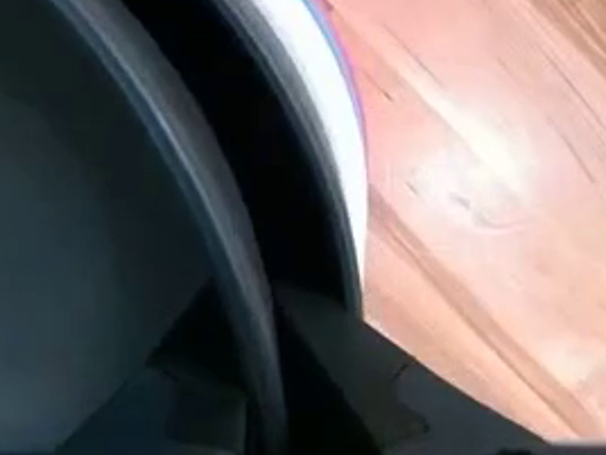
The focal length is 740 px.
Let me know the depth of the point at (543, 299).
A: 13.3 cm B: 27.1 cm
-> B: 27.1 cm
Which is the closer of the two, the point at (270, 447) or the point at (408, 327)?
A: the point at (270, 447) B: the point at (408, 327)
-> A: the point at (270, 447)
camera to the point at (396, 370) distance pls
A: 7.6 cm B: 11.8 cm
-> A: 7.6 cm
I'd like to know how much farther the point at (586, 340) is than the point at (71, 89) from where the camera is.
A: 34.4 cm B: 24.5 cm C: 17.5 cm D: 48.3 cm
-> C: 17.5 cm
The point at (270, 447) is how far from the point at (71, 89)?
A: 3.5 cm B: 8.9 cm C: 5.6 cm
-> C: 5.6 cm
